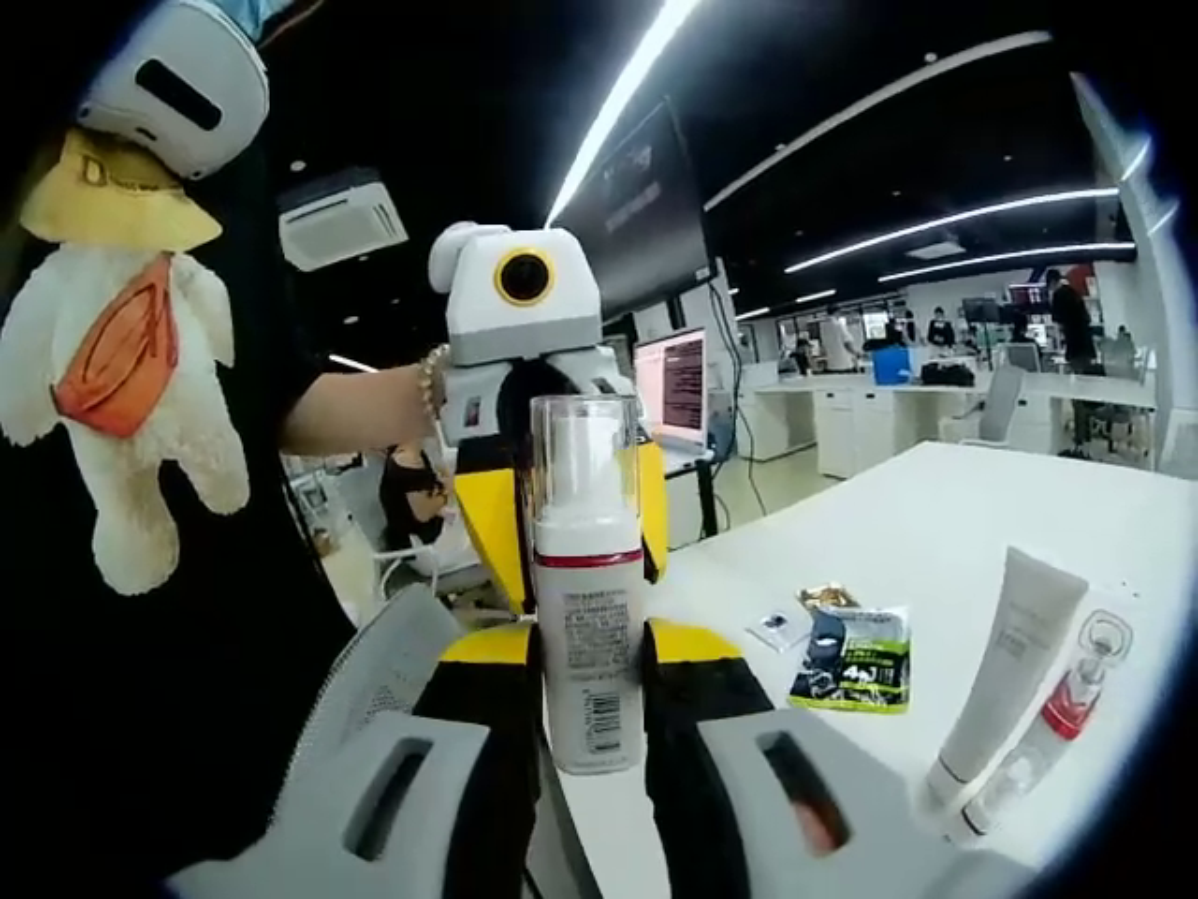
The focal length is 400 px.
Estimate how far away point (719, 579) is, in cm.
53.1
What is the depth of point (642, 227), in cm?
64.1
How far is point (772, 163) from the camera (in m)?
2.374
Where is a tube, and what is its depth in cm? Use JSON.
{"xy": [588, 562], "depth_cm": 9.8}
